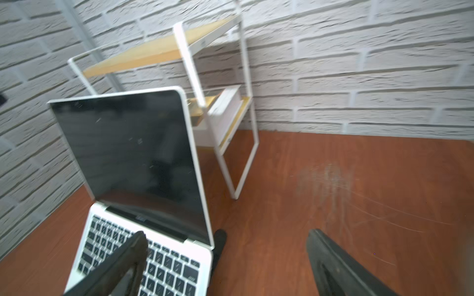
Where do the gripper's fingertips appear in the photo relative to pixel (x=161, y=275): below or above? above
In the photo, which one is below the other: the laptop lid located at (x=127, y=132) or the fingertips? the fingertips
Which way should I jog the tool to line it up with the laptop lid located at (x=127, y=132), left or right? left
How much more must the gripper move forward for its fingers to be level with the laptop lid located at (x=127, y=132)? 14.2 cm
